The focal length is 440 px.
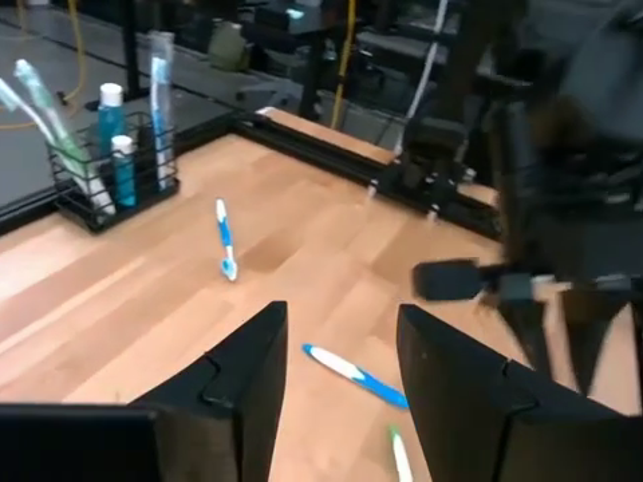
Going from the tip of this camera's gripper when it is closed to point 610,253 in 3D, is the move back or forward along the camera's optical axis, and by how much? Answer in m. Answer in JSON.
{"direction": "forward", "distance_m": 0.128}

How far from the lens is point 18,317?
0.413 metres

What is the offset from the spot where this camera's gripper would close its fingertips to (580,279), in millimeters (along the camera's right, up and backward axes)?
(138, -1, -135)

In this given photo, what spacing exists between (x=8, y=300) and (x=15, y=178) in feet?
6.445

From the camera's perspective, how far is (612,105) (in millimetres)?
225

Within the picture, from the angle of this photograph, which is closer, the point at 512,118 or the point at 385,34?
the point at 512,118

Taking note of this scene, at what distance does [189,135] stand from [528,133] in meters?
0.607

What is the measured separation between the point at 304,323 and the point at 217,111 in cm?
281.6

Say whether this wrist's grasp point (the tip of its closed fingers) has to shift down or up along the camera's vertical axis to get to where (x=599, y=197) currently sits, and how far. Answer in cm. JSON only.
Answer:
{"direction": "up", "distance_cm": 4.5}

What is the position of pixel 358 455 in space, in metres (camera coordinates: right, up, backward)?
(0.031, -0.184, -0.369)

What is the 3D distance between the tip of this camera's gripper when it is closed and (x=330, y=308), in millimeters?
402

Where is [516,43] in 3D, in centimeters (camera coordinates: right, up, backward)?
(13.0, 13.2, -29.5)

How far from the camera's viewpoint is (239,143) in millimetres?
809

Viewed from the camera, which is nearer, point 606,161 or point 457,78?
point 606,161

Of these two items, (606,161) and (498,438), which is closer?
(498,438)

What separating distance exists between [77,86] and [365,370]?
3.285 m

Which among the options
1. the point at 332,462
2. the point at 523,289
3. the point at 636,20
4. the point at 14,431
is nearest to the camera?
the point at 14,431

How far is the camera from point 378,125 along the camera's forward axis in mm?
3380

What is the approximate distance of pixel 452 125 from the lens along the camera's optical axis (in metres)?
0.628

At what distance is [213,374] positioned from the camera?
0.219ft

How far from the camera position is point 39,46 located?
3425 millimetres

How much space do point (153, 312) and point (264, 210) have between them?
0.248 metres

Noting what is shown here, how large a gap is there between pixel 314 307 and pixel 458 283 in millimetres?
241

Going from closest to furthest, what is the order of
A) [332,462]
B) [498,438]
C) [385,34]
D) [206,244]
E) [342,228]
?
[498,438]
[332,462]
[206,244]
[342,228]
[385,34]

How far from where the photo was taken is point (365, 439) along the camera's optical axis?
38.3cm

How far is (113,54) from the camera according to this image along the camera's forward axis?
3.577m

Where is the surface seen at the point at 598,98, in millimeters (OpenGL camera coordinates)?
(140, 72, -225)
